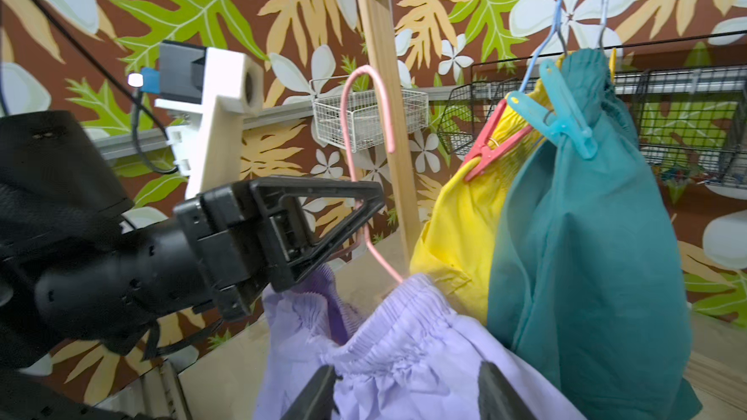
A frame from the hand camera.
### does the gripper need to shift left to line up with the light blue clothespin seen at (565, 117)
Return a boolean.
False

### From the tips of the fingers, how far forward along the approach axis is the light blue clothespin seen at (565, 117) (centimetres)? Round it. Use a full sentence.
Projected onto the approach axis, the distance from the fingertips to the light blue clothespin seen at (565, 117) comes to 10 cm.

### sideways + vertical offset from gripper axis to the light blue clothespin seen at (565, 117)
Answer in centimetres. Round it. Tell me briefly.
You'd move 9 cm to the right and 6 cm up.

